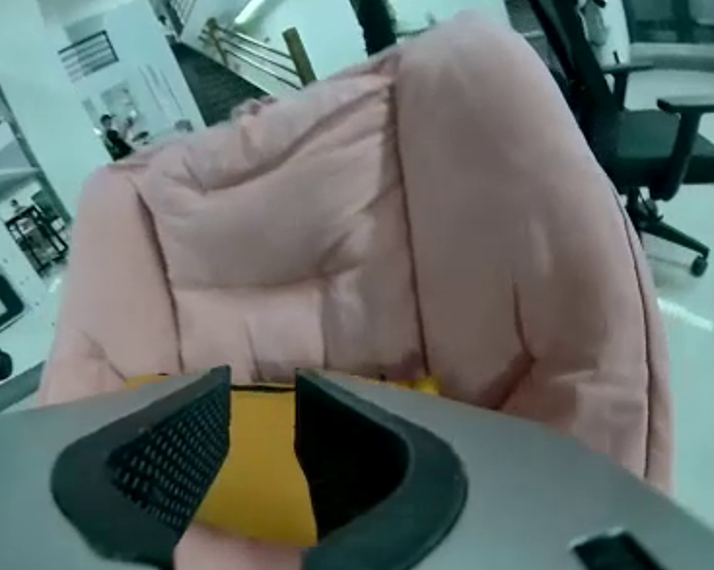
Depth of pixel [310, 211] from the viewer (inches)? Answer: Approximately 11.9 in.
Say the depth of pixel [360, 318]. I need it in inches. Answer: Approximately 12.7 in.
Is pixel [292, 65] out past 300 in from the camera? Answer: Nope.
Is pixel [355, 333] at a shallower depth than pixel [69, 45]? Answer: Yep.
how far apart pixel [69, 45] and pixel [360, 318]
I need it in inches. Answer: Approximately 237.9 in.
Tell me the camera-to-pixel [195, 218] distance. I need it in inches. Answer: Approximately 12.4 in.
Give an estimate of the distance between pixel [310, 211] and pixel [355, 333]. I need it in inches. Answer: Approximately 5.5 in.
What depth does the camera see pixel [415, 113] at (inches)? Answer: Approximately 10.3 in.
